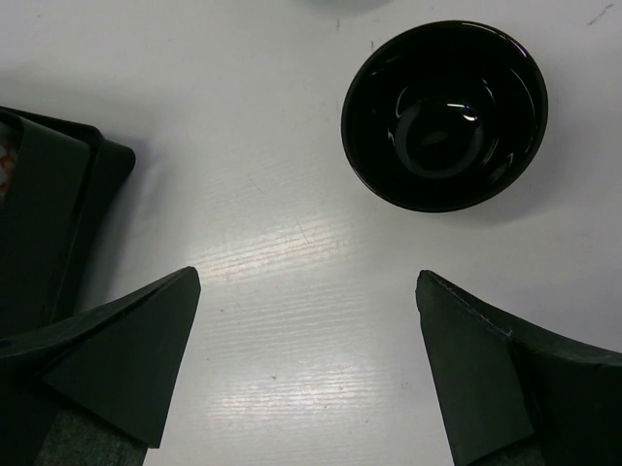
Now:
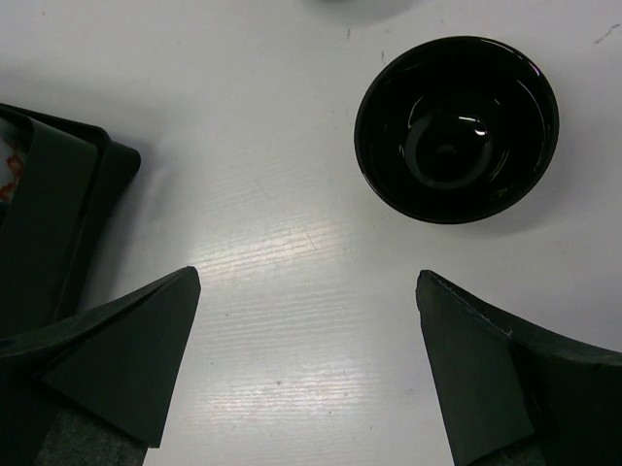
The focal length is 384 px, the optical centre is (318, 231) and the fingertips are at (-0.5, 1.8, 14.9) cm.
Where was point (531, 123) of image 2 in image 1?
[520, 106]
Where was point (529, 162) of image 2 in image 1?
[521, 144]
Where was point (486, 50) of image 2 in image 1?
[471, 35]
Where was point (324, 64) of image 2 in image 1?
[313, 57]
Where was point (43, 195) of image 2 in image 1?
[35, 194]
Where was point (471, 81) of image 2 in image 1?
[458, 66]
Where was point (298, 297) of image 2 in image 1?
[292, 291]
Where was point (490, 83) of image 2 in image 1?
[477, 67]
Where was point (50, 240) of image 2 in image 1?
[44, 238]
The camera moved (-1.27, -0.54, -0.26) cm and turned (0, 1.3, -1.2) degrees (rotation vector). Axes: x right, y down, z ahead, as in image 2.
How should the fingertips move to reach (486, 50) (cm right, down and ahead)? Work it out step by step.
In image 1: (471, 35)
Lens distortion: small
With the camera's turn undone = (471, 35) rotated by (0, -1.3, 1.2) degrees = (465, 40)
Disparity in x = 465 − 486 = -21 px
Pixels from centre = 465 − 318 = 147 px
Depth = (focal length × move right − pixels from centre × move ahead) ÷ disparity = (384 × (-1.27) − 147 × (-0.26)) ÷ (-21) = (-487.68 − (-38.22)) ÷ (-21) = -449.46 ÷ (-21) = 21.4 cm
Right of the camera ≈ 9.5 cm
Down from the camera ≈ -10.2 cm
From the fingertips = (right, down, depth) − fingertips = (9.5, -10.2, 21.4) − (-0.5, 1.8, 14.9) = (10.0, -12.0, 6.5) cm
Would the fingertips close on that exact spot? no
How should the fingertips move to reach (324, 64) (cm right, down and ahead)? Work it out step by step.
In image 1: (313, 57)
Lens distortion: small
With the camera's turn undone = (313, 57) rotated by (0, -1.3, 1.2) degrees = (308, 57)
Disparity in x = 308 − 324 = -16 px
Pixels from centre = 308 − 318 = -10 px
Depth = (focal length × move right − pixels from centre × move ahead) ÷ disparity = (384 × (-1.27) − (-10) × (-0.26)) ÷ (-16) = (-487.68 − 2.6) ÷ (-16) = -490.28 ÷ (-16) = 30.6 cm
Right of the camera ≈ 0.4 cm
Down from the camera ≈ -13.5 cm
From the fingertips = (right, down, depth) − fingertips = (0.4, -13.5, 30.6) − (-0.5, 1.8, 14.9) = (0.9, -15.3, 15.7) cm
Would the fingertips close on that exact spot? no
